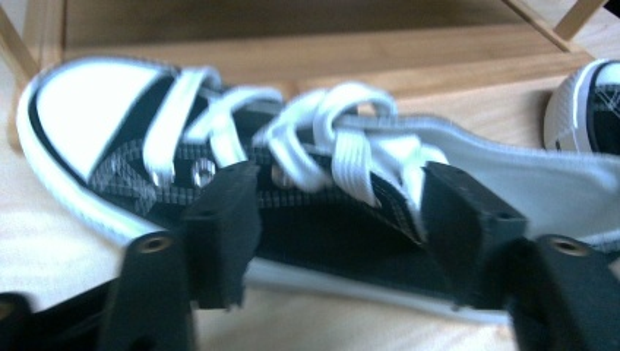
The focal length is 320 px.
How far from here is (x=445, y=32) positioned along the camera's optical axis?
29.7 centimetres

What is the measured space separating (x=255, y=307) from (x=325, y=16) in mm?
243

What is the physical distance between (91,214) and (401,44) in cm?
25.6

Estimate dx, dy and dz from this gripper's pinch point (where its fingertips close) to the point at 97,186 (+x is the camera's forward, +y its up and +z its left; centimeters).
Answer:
(1.4, 0.3, 9.6)

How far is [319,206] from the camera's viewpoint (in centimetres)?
12.4

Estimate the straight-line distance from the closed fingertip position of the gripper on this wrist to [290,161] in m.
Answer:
0.024

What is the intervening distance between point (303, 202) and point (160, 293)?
72 millimetres

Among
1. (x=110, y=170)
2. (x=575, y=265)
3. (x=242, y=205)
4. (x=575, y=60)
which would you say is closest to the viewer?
(x=575, y=265)

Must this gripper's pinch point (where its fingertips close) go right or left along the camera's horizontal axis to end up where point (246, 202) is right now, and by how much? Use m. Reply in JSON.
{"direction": "left", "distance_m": 0.026}

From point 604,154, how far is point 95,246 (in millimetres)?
280

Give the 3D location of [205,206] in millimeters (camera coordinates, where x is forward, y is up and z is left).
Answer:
(72, -7, 24)

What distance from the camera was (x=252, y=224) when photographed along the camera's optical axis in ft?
0.288

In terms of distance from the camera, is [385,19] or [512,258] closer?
[512,258]

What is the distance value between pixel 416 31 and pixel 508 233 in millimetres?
269

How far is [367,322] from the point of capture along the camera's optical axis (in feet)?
0.470

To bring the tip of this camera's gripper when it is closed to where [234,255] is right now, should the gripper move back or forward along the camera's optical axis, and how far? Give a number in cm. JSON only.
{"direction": "back", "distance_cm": 3.7}

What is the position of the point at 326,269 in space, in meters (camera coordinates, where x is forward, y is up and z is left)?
(0.124, -0.037, -0.006)

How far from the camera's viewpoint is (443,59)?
27.1cm

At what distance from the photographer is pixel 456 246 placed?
81mm

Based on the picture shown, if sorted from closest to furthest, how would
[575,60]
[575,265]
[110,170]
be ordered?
[575,265] → [110,170] → [575,60]

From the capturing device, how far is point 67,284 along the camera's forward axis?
0.131 metres

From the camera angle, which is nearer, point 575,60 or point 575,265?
point 575,265

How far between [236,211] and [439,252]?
58 mm

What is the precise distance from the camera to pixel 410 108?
0.233 meters

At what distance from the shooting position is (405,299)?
14.4cm

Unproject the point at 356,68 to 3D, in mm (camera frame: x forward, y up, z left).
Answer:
(243, 83, -35)

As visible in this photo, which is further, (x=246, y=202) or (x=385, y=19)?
(x=385, y=19)
